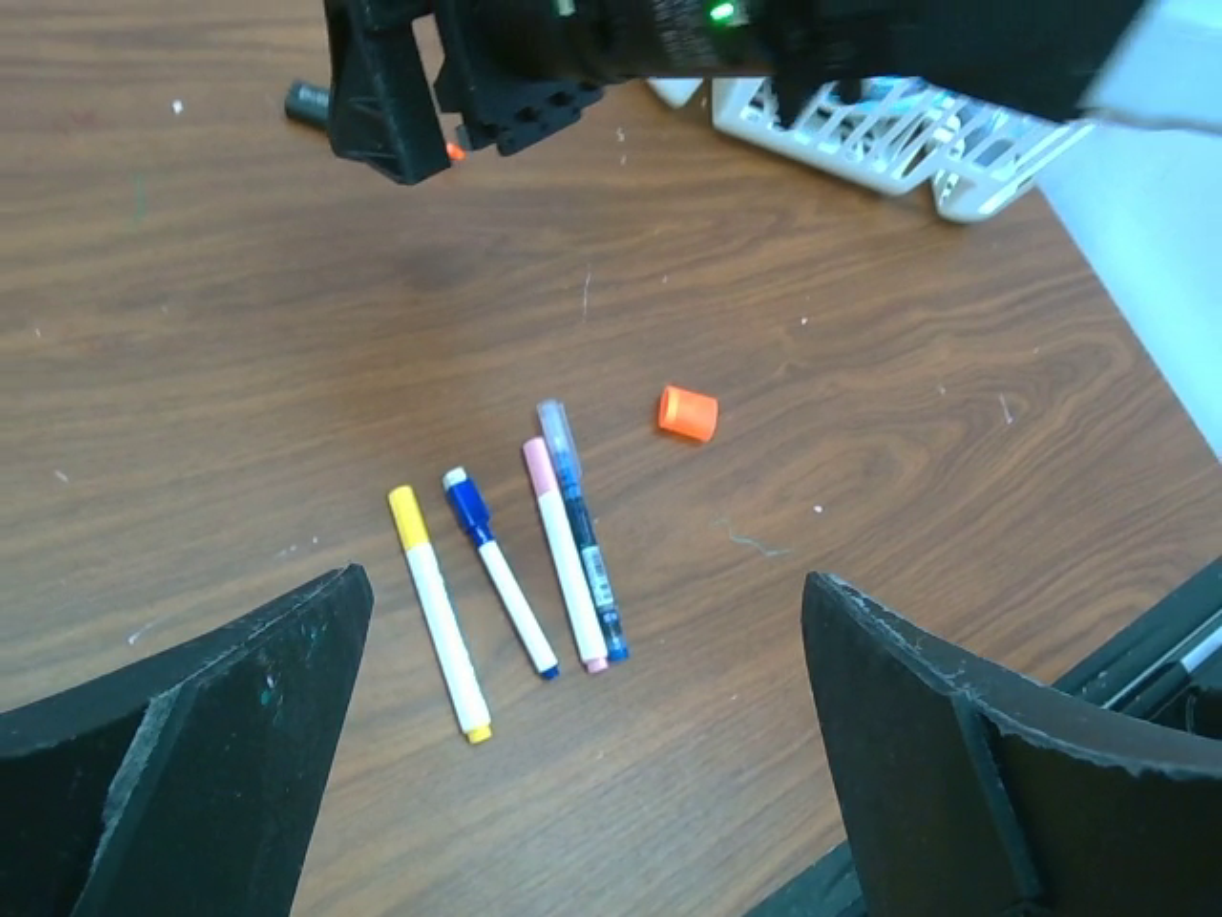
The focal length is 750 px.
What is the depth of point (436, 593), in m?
0.343
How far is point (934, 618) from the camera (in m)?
0.460
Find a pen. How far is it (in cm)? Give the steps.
Pixel: (422, 562)
Endpoints: (396, 490), (481, 740)
Apparent size = sqrt((481 - 396)^2 + (740 - 490)^2) = 264 px
Actual size ≈ 12.1 cm
Distance from the camera = focal length * actual size / apparent size = 750 * 12.1 / 264 = 34.4 cm
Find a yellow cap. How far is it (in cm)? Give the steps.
Pixel: (405, 511)
Endpoints: (398, 488), (417, 546)
Apparent size = sqrt((417 - 398)^2 + (546 - 488)^2) = 61 px
Actual size ≈ 3.0 cm
Distance from the camera = focal length * actual size / apparent size = 750 * 3.0 / 61 = 36.9 cm
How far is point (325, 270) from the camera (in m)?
0.394
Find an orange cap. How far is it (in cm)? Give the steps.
Pixel: (684, 411)
Endpoints: (658, 406), (715, 421)
Apparent size = sqrt((715 - 658)^2 + (421 - 406)^2) = 59 px
Actual size ≈ 3.5 cm
Distance from the camera = focal length * actual size / apparent size = 750 * 3.5 / 59 = 44.5 cm
